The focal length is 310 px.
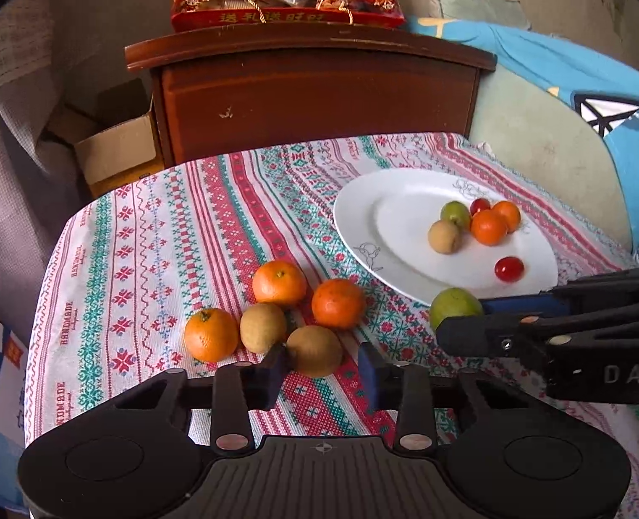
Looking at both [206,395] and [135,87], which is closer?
[206,395]

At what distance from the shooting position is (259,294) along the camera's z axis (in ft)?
0.61

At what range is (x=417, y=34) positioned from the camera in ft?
0.98

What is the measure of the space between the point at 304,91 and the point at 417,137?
17.8 centimetres

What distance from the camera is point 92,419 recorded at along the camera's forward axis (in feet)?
0.18

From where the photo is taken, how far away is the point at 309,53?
0.29 m

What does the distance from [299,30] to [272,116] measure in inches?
4.05

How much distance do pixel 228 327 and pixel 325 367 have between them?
56mm

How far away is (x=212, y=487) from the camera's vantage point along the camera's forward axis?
1.66 inches

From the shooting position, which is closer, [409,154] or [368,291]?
[368,291]

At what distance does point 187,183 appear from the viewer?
294 mm

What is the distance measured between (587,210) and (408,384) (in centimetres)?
40.7

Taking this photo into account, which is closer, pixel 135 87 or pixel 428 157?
pixel 428 157

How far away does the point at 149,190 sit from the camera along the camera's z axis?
0.917 feet

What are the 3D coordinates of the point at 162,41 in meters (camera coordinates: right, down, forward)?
(-0.146, -0.205, 0.212)

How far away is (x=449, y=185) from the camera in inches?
12.28

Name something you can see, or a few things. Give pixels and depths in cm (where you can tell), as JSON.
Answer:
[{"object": "striped patterned cloth", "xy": [155, 259], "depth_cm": 22.9}, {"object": "wooden cabinet", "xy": [316, 98], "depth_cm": 32.8}, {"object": "blue-covered bed", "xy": [576, 90]}, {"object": "brown fruit", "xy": [315, 350], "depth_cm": 15.0}, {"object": "cardboard box", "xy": [118, 145], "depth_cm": 36.1}, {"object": "red gift box", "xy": [281, 12], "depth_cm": 39.4}]

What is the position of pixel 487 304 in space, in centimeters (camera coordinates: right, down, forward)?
(9.2, 2.4, 15.3)
